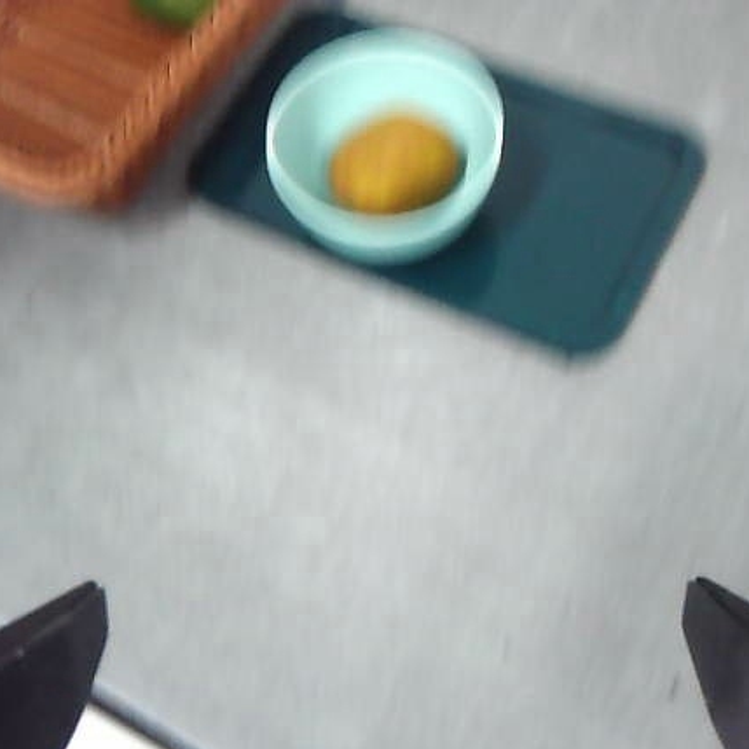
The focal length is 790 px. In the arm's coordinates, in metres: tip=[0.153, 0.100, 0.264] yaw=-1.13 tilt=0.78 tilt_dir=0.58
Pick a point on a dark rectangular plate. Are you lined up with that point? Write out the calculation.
Dark rectangular plate: pixel (608, 210)
Where the gripper would land if lowered vertically: (467, 703)
Error right in the image ≈ 0.084 m
Error up in the image ≈ 0.256 m
Image right, in the arm's axes = (cos(yaw), sin(yaw)) = (cos(-1.13), sin(-1.13)) = (0.427, -0.904)
Image up, in the arm's axes = (-sin(yaw), cos(yaw)) = (0.904, 0.427)
Move = error right × image right + error up × image up = 0.084 × (0.427, -0.904) + 0.256 × (0.904, 0.427) = (0.267, 0.033) m
Target = tip + move = (0.153, 0.100) + (0.267, 0.033) = (0.420, 0.133) m
Distance to move = √(0.267² + 0.033²) = 0.269 m
Lined up (within 0.02 m)? 0.269 ≥ 0.02, so no
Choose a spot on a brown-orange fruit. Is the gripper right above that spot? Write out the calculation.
Brown-orange fruit: pixel (393, 161)
Where the gripper would land if lowered vertically: (467, 703)
Error right in the image ≈ -0.028 m
Error up in the image ≈ 0.253 m
Image right, in the arm's axes = (cos(yaw), sin(yaw)) = (cos(-1.13), sin(-1.13)) = (0.427, -0.904)
Image up, in the arm's axes = (-sin(yaw), cos(yaw)) = (0.904, 0.427)
Move = error right × image right + error up × image up = -0.028 × (0.427, -0.904) + 0.253 × (0.904, 0.427) = (0.217, 0.133) m
Target = tip + move = (0.153, 0.100) + (0.217, 0.133) = (0.370, 0.233) m
Distance to move = √(0.217² + 0.133²) = 0.255 m
Lined up (within 0.02 m)? 0.255 ≥ 0.02, so no
